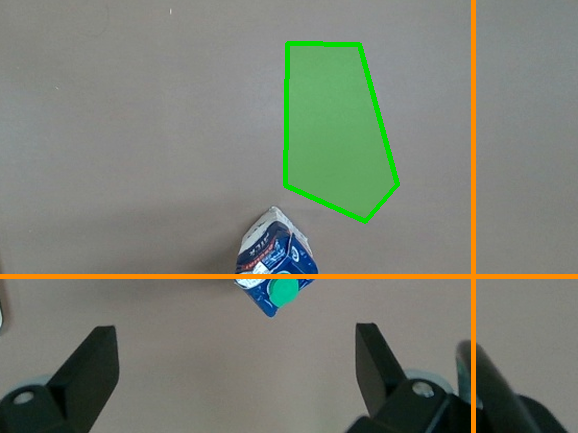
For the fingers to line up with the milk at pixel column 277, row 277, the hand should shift 28mm to the right.
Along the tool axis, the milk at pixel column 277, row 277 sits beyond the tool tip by 258mm.
